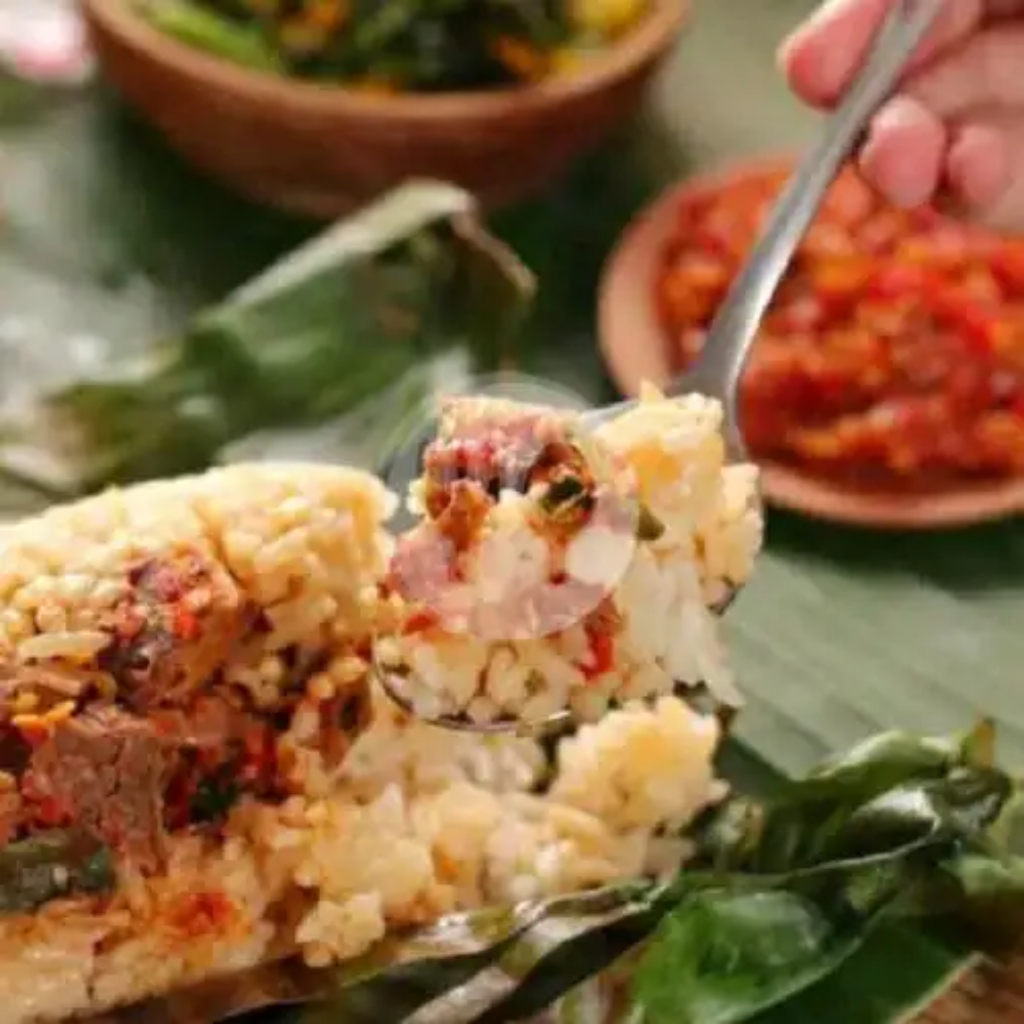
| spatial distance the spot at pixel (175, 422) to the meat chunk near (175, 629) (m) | 0.166 |
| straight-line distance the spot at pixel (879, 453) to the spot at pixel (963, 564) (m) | 0.029 |
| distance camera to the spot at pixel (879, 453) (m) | 0.609 |
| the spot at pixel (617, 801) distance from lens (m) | 0.484 |
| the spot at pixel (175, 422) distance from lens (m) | 0.598 |
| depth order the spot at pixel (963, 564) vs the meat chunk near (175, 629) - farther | spot at pixel (963, 564) |
